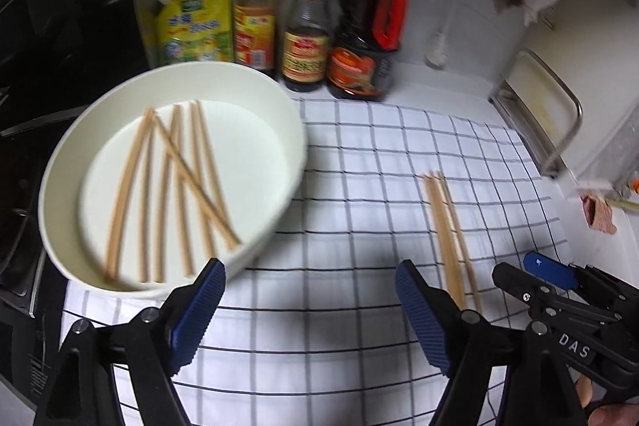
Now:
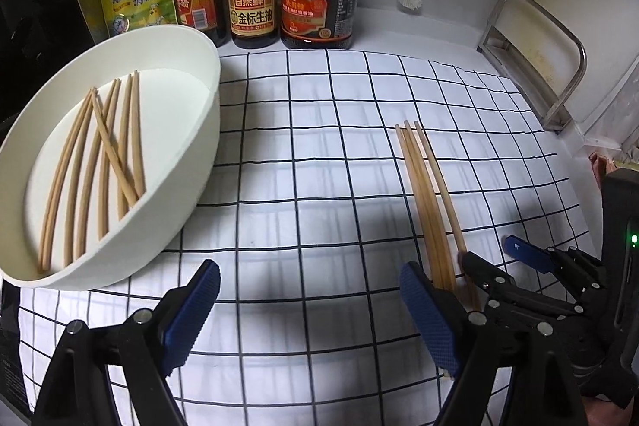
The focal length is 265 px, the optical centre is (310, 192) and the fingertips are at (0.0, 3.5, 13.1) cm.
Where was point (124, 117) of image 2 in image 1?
[192, 143]
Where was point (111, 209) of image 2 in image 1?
[193, 233]
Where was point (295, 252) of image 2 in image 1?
[351, 273]
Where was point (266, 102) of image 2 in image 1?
[320, 147]
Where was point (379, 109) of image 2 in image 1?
[410, 160]
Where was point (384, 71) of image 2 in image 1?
[414, 126]
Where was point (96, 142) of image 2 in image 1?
[164, 163]
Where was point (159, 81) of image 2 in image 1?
[223, 114]
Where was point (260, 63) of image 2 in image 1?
[314, 110]
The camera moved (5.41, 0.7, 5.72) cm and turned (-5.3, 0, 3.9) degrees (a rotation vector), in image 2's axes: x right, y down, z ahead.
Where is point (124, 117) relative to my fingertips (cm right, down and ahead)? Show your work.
Match in image 1: (192, 143)
Lens distortion: too large to triangulate
Depth ≈ 21.4 cm
Right of the camera ≈ -19.1 cm
Down from the camera ≈ -7.7 cm
From the fingertips = (right, down, depth) - fingertips = (-19.1, -7.7, 21.4) - (0.0, 3.5, 13.1) = (-19.1, -11.2, 8.3) cm
Between the fingers? no
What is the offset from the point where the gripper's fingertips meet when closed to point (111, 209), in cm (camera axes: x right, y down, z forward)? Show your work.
Match in image 1: (193, 233)
Lens distortion: too large to triangulate
Depth ≈ 17.0 cm
Right of the camera ≈ -16.2 cm
Down from the camera ≈ 1.4 cm
From the fingertips = (right, down, depth) - fingertips = (-16.2, 1.4, 17.0) - (0.0, 3.5, 13.1) = (-16.2, -2.1, 3.9) cm
Between the fingers? no
